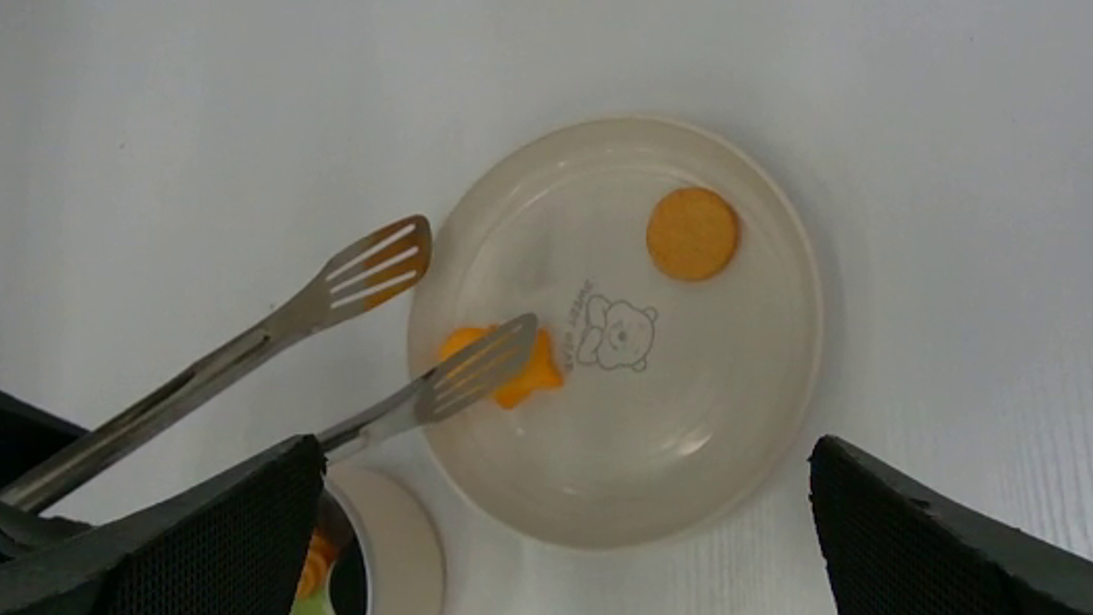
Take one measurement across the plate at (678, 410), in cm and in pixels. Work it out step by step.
Actual span ≈ 19.5 cm
Edge pixels: (568, 127), (665, 537)
Span in the image = √((665 − 568)² + (537 − 127)²) = 421 px
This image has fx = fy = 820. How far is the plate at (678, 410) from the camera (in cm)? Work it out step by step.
Depth = focal length × actual span ÷ span in the image = 820 × 19.5 ÷ 421 = 38.0 cm
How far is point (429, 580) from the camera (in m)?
0.385
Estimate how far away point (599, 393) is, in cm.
38.0
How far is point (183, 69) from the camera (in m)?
0.536
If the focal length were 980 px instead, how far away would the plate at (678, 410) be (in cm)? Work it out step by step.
Depth = focal length × actual span ÷ span in the image = 980 × 19.5 ÷ 421 = 45.4 cm
